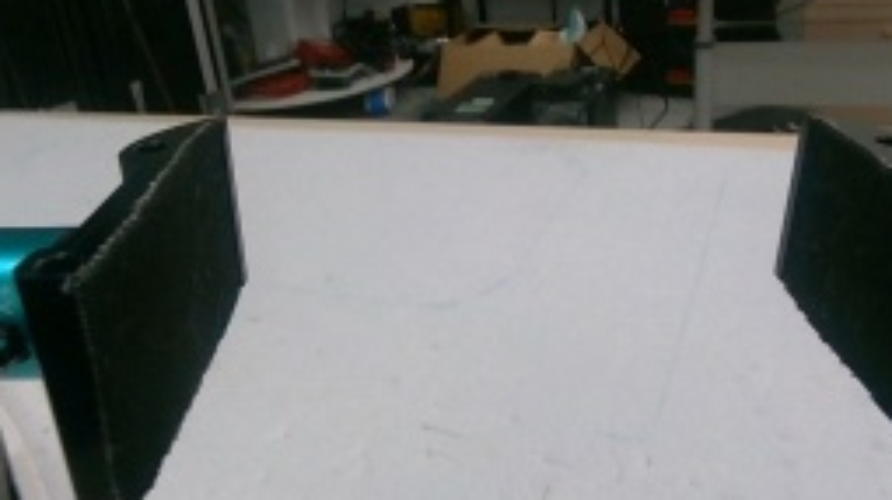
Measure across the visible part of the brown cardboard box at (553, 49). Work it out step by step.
True span ≈ 68.2 cm
Opposite edges: (441, 65), (625, 40)
Span in pixels = √((625 − 441)² + (65 − 40)²) = 186 px
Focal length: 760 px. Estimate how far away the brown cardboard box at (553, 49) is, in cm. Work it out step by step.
Distance = focal length × true span ÷ span in pixels = 760 × 68.2 ÷ 186 = 278.7 cm
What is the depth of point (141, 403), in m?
0.08
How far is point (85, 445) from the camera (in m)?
0.07
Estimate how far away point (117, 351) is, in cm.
7.6
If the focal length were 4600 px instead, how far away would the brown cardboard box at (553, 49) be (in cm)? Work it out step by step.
Distance = focal length × true span ÷ span in pixels = 4600 × 68.2 ÷ 186 = 1686.7 cm
